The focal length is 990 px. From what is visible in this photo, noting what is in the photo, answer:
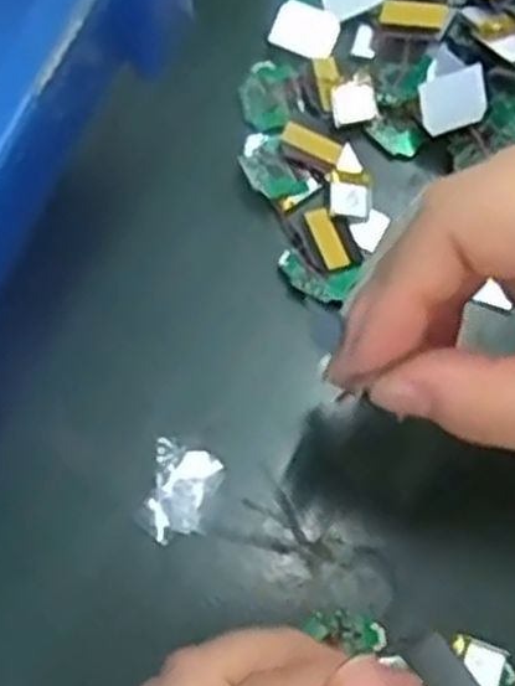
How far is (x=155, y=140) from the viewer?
0.356 m

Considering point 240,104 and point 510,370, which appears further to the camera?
point 240,104

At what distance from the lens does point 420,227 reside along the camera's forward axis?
21.4 centimetres

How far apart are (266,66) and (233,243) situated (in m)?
0.064

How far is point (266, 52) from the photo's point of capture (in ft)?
1.187

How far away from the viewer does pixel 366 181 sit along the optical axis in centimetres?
34.6

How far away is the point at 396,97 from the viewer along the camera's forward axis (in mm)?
350

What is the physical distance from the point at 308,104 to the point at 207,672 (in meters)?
0.208

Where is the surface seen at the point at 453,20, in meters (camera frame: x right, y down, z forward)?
(0.065, -0.107, 0.349)

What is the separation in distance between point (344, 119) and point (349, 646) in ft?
0.580

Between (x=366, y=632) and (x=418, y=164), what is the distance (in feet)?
0.523

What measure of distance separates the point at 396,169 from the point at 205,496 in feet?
0.432

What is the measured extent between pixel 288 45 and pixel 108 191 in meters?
0.082

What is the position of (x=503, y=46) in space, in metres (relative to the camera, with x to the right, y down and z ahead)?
(0.081, -0.098, 0.348)

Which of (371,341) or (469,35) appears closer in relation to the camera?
(371,341)

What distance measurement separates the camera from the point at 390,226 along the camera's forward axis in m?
0.345

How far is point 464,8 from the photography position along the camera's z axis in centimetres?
35.0

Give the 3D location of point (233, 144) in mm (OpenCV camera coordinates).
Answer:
(-9, -69, 356)

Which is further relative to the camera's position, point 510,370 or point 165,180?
point 165,180

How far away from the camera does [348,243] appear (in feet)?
1.118

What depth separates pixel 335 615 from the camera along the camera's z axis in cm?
29.9
